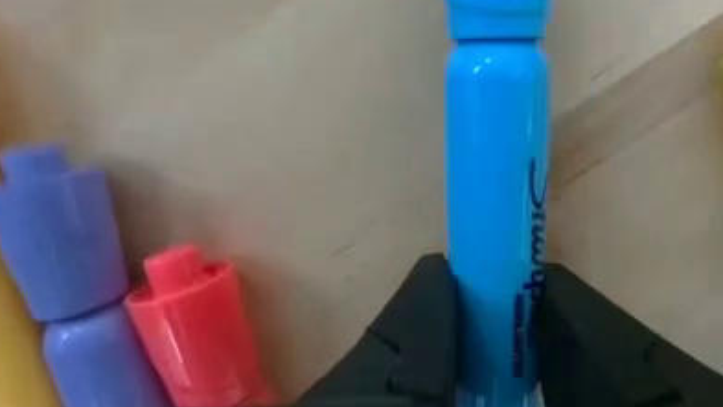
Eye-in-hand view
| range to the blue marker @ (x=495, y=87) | 0.08 meters |
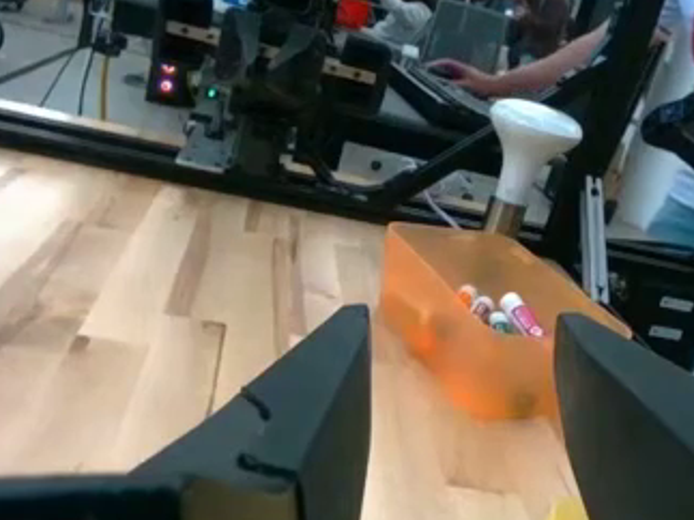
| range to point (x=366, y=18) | 0.57 meters |
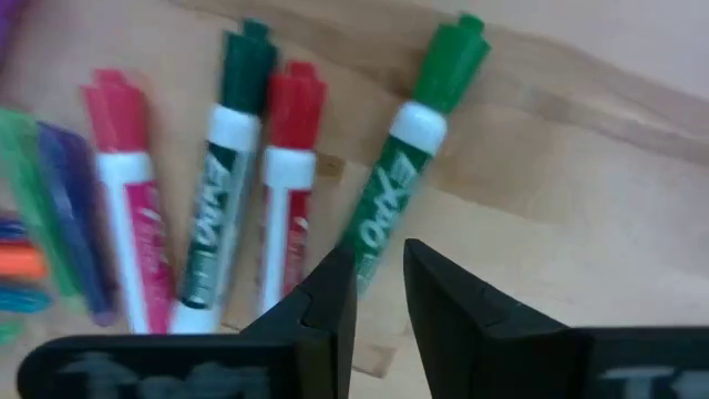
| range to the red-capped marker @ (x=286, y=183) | 0.13 meters |
